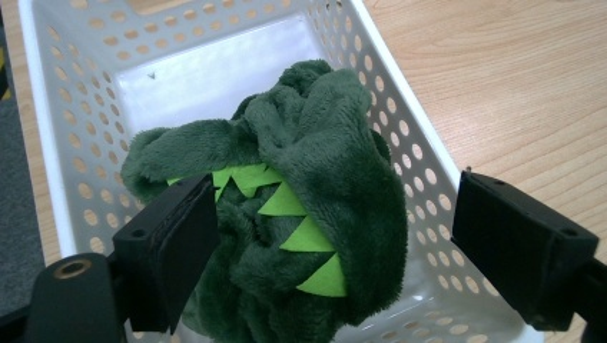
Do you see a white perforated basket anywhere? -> Yes.
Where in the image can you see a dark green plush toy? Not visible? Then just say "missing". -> (315,150)
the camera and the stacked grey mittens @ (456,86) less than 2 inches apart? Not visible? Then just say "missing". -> missing
